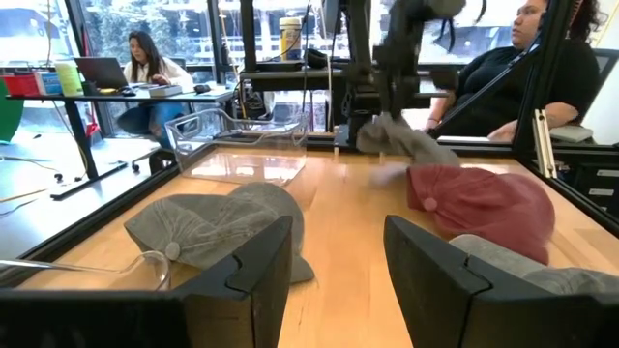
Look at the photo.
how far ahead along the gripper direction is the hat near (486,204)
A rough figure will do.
About 26 centimeters

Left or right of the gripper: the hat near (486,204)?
Right

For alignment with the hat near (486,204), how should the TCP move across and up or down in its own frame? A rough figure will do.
Right 21 centimeters, down 11 centimeters

